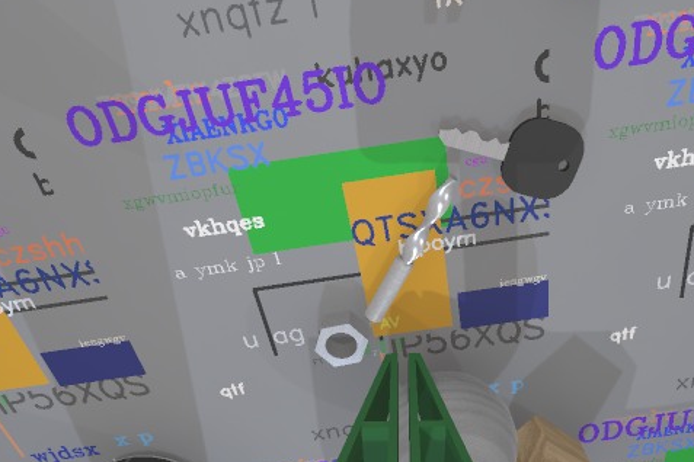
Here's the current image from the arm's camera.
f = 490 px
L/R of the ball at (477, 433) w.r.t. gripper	Right.
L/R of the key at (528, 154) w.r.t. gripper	Right.
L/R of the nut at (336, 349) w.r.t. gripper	Left.
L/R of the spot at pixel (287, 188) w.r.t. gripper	Left.
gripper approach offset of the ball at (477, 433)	0.6 in.
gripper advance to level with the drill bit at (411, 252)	2.2 in.
